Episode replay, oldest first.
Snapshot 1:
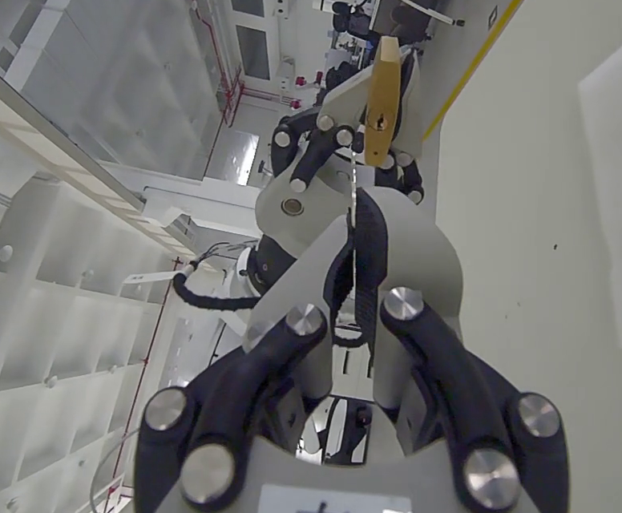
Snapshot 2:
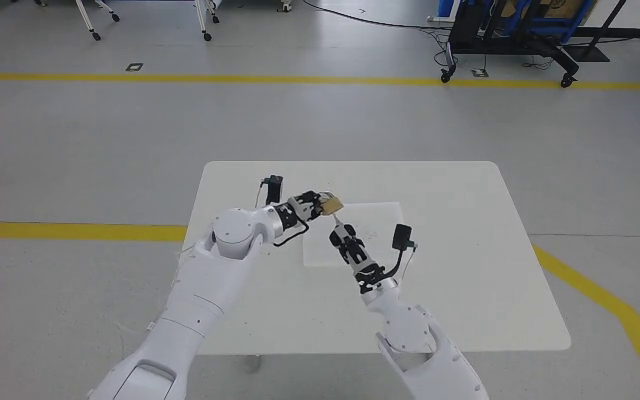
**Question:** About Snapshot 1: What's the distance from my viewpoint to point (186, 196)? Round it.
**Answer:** 4.3 metres

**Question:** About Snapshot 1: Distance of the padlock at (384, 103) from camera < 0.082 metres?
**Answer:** No

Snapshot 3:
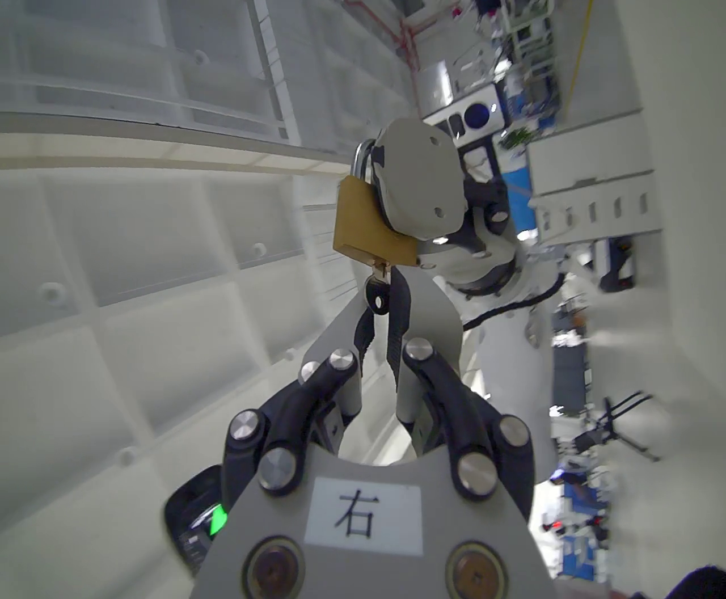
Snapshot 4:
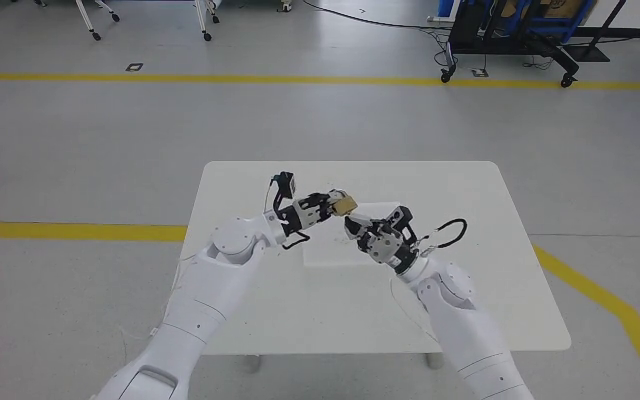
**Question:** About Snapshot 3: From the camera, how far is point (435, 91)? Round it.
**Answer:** 5.3 metres

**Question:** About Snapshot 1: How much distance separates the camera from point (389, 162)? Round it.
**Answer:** 0.2 metres

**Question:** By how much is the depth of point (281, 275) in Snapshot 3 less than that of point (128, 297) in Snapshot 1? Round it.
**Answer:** 2.2 metres

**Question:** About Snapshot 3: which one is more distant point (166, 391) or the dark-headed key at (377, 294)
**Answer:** Point (166, 391)

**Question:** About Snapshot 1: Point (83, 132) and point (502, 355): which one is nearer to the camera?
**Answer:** Point (502, 355)

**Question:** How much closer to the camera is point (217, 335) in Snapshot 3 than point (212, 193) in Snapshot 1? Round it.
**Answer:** 1.8 metres

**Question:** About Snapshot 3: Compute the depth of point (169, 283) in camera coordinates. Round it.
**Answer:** 2.3 metres

